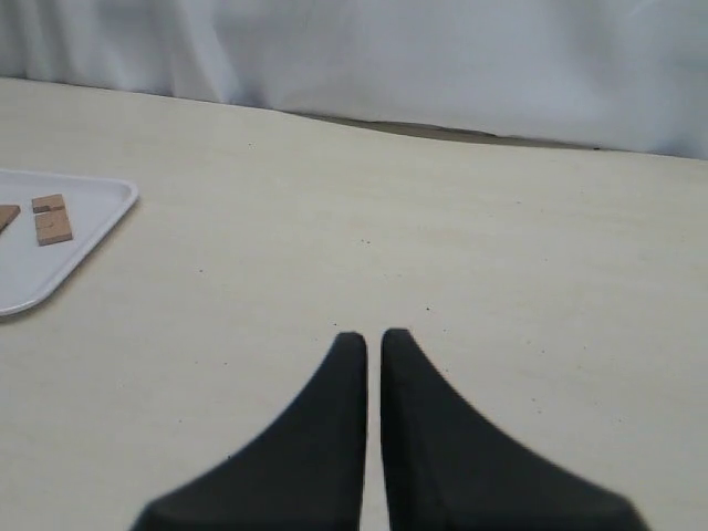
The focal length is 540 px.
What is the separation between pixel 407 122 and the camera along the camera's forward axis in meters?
0.685

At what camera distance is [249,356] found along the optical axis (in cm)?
36.8

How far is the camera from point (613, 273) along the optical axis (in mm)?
459

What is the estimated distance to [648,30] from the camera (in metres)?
0.592

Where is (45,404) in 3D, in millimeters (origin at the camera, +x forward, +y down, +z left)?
(330, 96, 184)

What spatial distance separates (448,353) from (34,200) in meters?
0.405

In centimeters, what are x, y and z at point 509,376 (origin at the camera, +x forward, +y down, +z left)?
(36.0, 8.7, -10.3)

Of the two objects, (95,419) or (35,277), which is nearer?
(95,419)

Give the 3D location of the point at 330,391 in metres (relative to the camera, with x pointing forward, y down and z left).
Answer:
(0.088, 0.024, 0.004)

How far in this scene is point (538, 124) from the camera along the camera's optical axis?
0.655 metres

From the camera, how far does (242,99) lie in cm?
74.7

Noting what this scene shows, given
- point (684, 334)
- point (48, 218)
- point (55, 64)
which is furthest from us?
point (55, 64)

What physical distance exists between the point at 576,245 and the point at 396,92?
29.2 centimetres

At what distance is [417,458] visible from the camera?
0.222 feet

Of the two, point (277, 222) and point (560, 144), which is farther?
point (560, 144)

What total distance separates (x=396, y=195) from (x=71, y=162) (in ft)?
1.144

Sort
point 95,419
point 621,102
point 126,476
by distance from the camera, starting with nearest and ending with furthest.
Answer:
point 126,476 → point 95,419 → point 621,102

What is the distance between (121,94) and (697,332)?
727 mm

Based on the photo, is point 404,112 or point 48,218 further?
point 404,112

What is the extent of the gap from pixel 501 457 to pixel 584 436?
29.6cm

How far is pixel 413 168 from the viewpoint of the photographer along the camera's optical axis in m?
0.610

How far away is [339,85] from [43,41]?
41.0 cm

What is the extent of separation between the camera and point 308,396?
0.286ft
